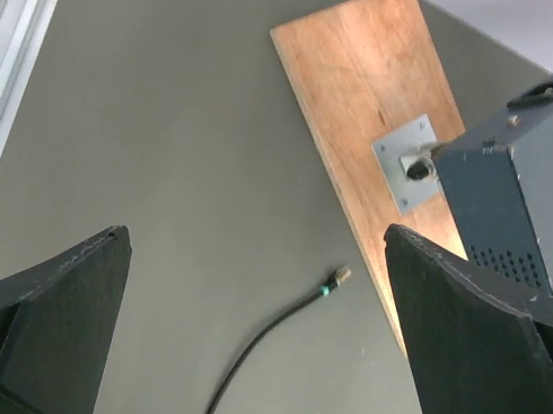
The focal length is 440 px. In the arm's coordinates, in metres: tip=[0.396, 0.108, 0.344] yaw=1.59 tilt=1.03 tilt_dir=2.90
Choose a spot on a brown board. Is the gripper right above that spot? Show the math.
Brown board: at (361, 62)
Spot straight below the gripper: (135, 230)
Gap right in the picture ~ 0.265 m
Gap up in the picture ~ 0.205 m
Picture right, in the arm's axes = (cos(yaw), sin(yaw)) = (cos(1.59), sin(1.59)) = (-0.019, 1.000)
Picture up, in the arm's axes = (-sin(yaw), cos(yaw)) = (-1.000, -0.019)
Move = gap right * picture right + gap up * picture up = 0.265 * (-0.019, 1.000) + 0.205 * (-1.000, -0.019) = (-0.210, 0.261) m
Goal = tip + move = (0.396, 0.108) + (-0.210, 0.261) = (0.186, 0.369) m
Distance to move = sqrt((-0.210)**2 + 0.261**2) = 0.335 m
Lined up (within 0.02 m)? 0.335 >= 0.02, so no
